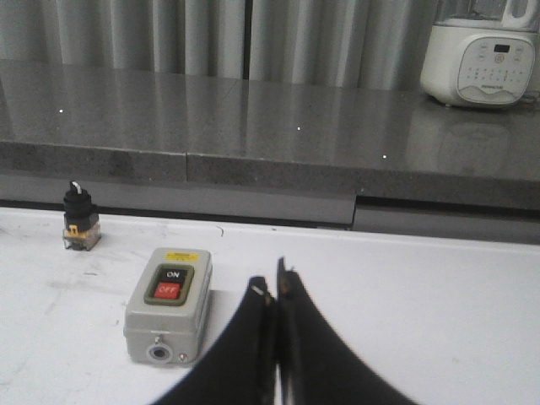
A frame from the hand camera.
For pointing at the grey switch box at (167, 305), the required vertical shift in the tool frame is down.
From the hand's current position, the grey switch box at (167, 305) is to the left.
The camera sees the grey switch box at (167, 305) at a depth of 0.326 m.
